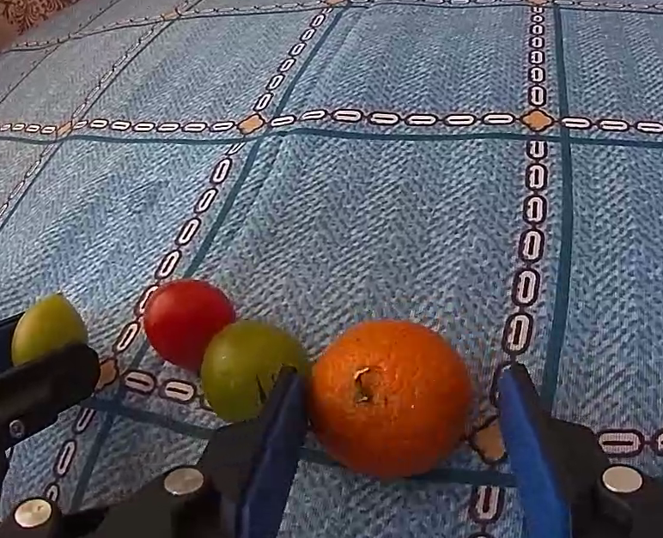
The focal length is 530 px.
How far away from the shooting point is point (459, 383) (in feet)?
0.373

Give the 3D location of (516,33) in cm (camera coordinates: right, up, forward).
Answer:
(9.3, 12.1, 24.0)

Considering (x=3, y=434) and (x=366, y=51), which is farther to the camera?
(x=366, y=51)

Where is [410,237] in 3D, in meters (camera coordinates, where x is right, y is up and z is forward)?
(0.026, 0.011, 0.174)

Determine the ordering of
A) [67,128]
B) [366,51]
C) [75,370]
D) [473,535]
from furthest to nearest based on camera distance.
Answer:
[67,128], [366,51], [75,370], [473,535]

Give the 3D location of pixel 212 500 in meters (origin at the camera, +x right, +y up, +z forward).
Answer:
(-0.021, -0.038, 0.080)

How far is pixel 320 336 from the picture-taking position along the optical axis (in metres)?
0.158

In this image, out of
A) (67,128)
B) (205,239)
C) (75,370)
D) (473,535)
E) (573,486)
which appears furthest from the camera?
(67,128)

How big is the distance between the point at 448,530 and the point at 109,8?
1.611ft

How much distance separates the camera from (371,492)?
125mm

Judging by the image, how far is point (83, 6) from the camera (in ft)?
1.481

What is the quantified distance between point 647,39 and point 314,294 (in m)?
0.216

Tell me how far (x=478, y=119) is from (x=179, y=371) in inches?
5.87

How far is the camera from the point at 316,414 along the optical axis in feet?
0.387

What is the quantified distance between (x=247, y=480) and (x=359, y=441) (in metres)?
0.034

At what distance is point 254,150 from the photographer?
0.723 ft

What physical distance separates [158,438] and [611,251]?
0.152 meters

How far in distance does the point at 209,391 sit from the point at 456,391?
0.064 meters

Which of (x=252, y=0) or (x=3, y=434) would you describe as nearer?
(x=3, y=434)

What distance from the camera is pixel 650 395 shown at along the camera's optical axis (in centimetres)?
11.8

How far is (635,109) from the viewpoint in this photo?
7.35 inches

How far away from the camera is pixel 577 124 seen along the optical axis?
18.8 centimetres

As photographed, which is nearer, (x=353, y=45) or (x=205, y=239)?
(x=205, y=239)
